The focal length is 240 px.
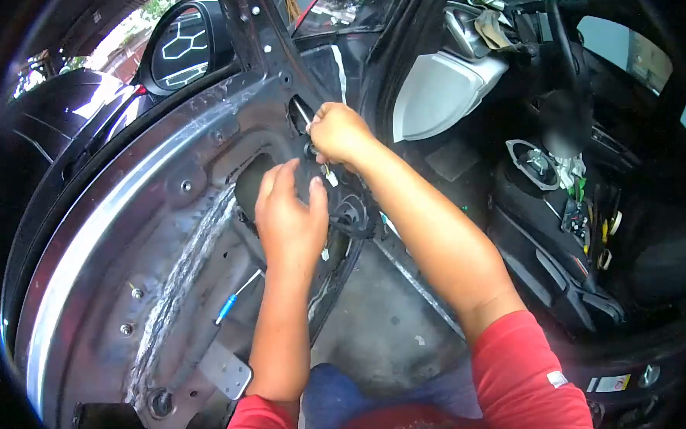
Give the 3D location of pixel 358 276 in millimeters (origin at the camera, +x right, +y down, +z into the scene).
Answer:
(73, 305, 1138)

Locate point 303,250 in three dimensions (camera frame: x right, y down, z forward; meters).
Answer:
(-0.046, 0.041, 0.269)

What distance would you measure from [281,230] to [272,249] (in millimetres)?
28

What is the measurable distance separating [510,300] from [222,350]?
0.417 m

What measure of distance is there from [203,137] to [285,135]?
152mm

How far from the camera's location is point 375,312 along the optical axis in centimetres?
104.6

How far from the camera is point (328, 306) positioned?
637 mm

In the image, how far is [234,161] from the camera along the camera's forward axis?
27.3 cm

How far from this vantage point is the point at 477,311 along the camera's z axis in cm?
24.7

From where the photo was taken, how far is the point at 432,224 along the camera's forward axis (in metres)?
0.268

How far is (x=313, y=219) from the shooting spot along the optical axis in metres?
0.279

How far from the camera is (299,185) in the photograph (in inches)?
15.64

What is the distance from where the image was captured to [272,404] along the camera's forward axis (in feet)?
0.805

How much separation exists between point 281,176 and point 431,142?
0.999 m

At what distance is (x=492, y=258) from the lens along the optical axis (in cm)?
24.6

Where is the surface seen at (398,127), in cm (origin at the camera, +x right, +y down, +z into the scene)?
(16.6, -26.1, 66.5)
